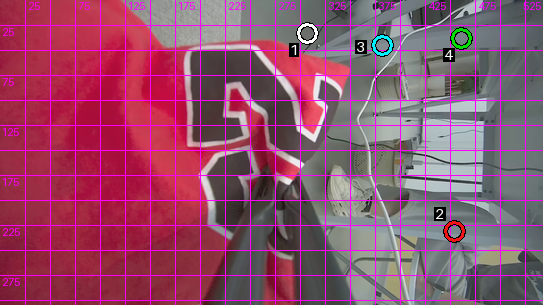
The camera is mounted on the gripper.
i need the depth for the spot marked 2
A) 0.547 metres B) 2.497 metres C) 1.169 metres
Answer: A
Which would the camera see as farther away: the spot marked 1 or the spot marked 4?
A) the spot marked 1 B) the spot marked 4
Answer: A
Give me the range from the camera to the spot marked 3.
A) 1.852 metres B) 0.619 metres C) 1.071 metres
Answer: B
